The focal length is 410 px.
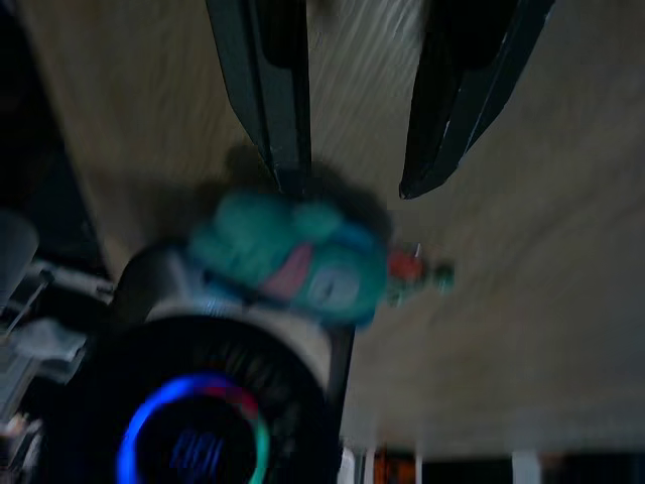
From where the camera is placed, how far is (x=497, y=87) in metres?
0.07

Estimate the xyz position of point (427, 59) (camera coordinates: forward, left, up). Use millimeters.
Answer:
(82, -21, 36)

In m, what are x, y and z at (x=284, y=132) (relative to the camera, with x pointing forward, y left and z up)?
(0.081, 0.008, 0.021)

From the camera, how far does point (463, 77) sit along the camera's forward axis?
2.64 inches

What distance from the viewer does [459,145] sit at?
0.08 metres

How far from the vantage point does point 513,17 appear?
0.06 metres

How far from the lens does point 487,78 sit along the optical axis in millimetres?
67

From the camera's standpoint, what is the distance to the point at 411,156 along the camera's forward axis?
3.96 inches

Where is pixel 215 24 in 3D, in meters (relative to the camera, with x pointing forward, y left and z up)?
(0.066, 0.017, 0.034)

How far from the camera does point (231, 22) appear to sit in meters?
0.07

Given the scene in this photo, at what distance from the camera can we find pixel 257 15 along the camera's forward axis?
63mm

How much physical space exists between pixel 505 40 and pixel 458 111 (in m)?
0.01

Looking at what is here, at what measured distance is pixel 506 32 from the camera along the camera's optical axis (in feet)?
0.20
